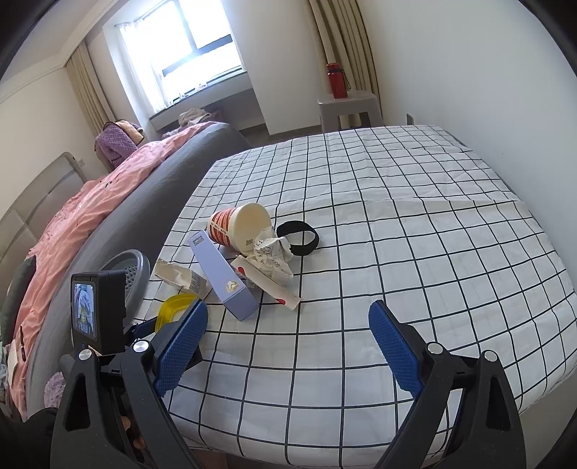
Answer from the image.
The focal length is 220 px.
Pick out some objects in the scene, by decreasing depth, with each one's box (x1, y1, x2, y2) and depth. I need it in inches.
- gray plastic stool: [317, 91, 384, 133]; 33.3 in
- red bottle: [327, 63, 348, 99]; 31.2 in
- gray plastic basket: [101, 250, 150, 326]; 16.4 in
- black strap ring: [276, 220, 320, 257]; 12.5 in
- paper cup: [207, 203, 272, 254]; 10.7 in
- yellow tape roll: [155, 294, 197, 332]; 10.6 in
- crumpled white plastic wrapper: [247, 227, 294, 284]; 9.6 in
- white red small box: [231, 255, 301, 310]; 9.0 in
- purple cardboard box: [188, 231, 259, 321]; 8.7 in

